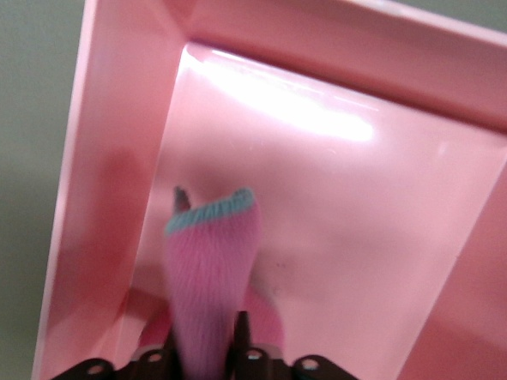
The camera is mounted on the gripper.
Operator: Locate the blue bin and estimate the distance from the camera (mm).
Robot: Not found
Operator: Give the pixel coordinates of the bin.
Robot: <103, 172>
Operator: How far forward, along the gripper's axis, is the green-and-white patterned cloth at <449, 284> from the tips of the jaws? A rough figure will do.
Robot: No green-and-white patterned cloth in view
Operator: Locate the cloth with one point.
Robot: <210, 256>
